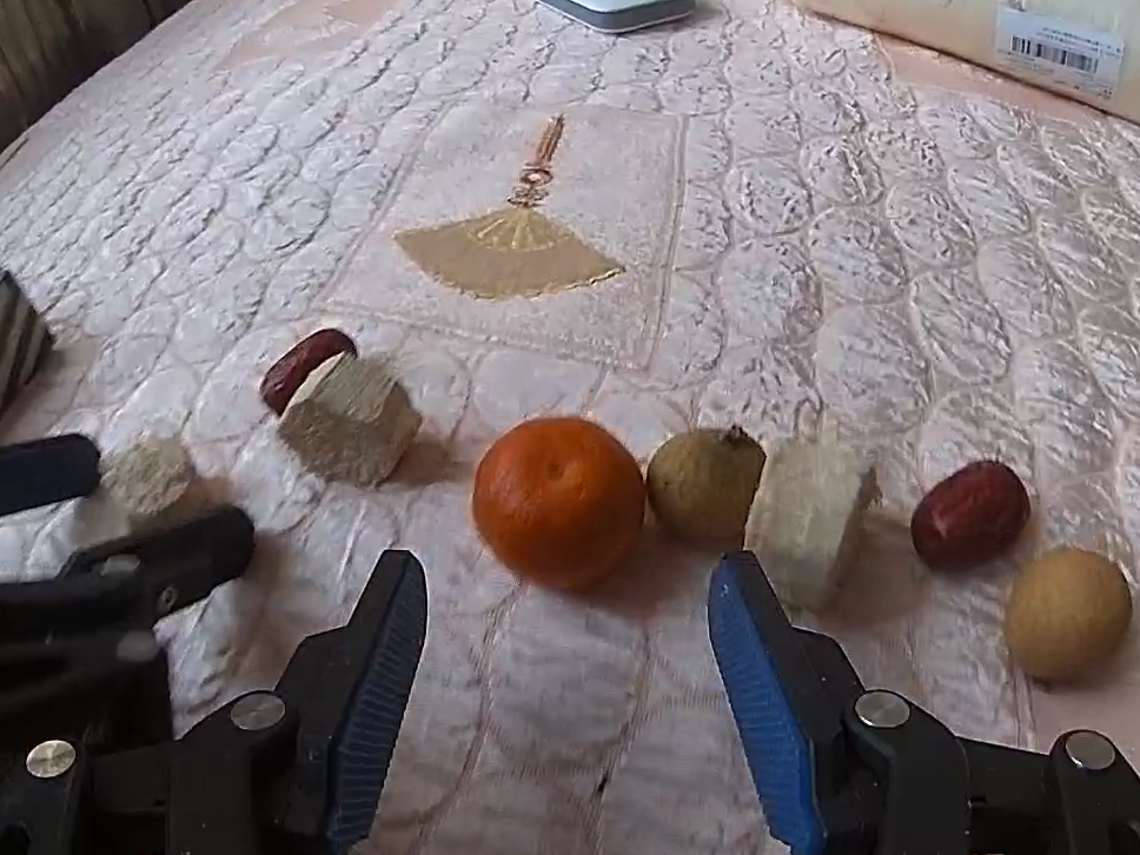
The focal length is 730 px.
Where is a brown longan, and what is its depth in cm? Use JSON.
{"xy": [702, 482], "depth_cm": 13.9}
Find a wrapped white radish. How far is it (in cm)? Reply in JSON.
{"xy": [1045, 45], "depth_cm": 23.5}
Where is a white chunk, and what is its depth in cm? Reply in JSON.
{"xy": [812, 523], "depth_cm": 12.2}
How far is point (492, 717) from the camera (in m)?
0.13
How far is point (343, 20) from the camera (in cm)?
39.4
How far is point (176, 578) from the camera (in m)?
0.13
